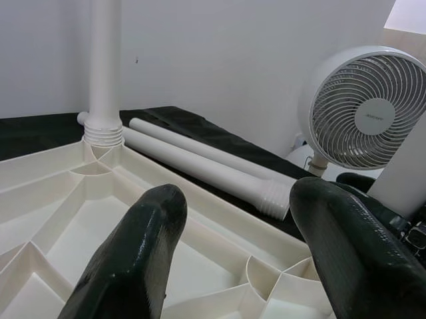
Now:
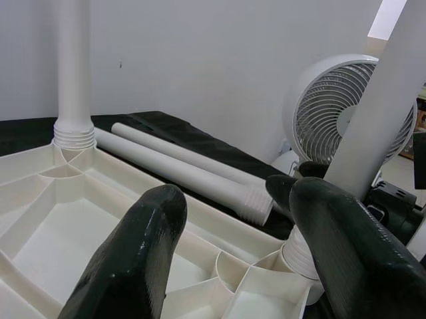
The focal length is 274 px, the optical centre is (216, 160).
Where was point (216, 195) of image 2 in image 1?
[236, 190]
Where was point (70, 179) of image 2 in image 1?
[98, 176]
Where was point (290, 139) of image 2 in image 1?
[306, 133]
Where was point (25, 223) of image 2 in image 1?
[60, 218]
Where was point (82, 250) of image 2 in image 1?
hidden
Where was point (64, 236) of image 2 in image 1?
[95, 231]
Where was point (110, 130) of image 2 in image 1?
[128, 125]
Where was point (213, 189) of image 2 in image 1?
[233, 184]
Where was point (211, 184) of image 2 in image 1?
[231, 179]
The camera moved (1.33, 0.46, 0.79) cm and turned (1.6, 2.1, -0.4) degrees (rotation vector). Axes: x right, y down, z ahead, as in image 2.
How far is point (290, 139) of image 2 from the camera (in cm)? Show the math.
Match in image 1: (306, 133)
Lens distortion: small
Without the rotation = (306, 133) rotated by (-1.6, -2.1, 0.4) degrees = (295, 142)
Shift in x = 295 - 290 = 5 px, too small to triangulate
Depth ≈ 61.1 cm
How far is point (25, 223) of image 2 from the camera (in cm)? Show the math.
Match in image 1: (60, 218)
Lens distortion: small
Without the rotation = (60, 218) rotated by (-1.6, -2.1, 0.4) degrees = (45, 226)
Shift in x = 45 - 25 = 20 px
Pixels from centre = 45 - 216 = -171 px
Depth = (focal length · move right - pixels from centre · move ahead) / shift = (274 · 1.33 - (-171) · 0.79) / 20 = (364.42 - (-135.09)) / 20 = 499.51 / 20 = 25.0 cm
